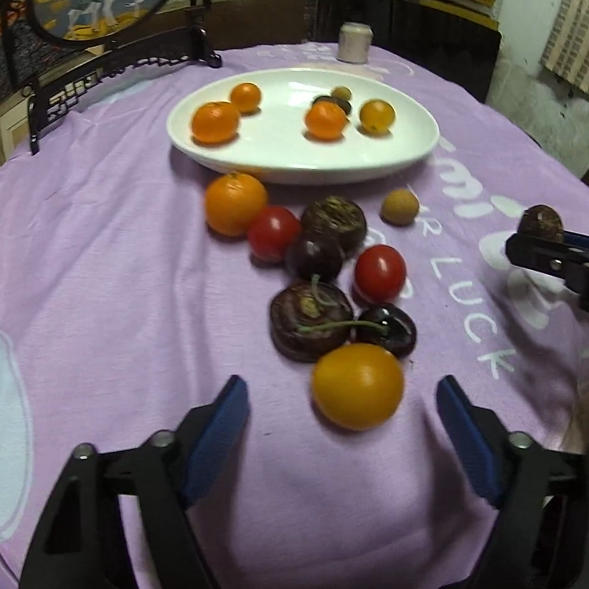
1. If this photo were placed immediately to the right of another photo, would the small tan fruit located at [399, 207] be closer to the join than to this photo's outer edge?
no
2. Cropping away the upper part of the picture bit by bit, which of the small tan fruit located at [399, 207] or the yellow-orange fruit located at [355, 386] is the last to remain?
the yellow-orange fruit
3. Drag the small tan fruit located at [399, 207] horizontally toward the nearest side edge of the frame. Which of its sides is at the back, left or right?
left
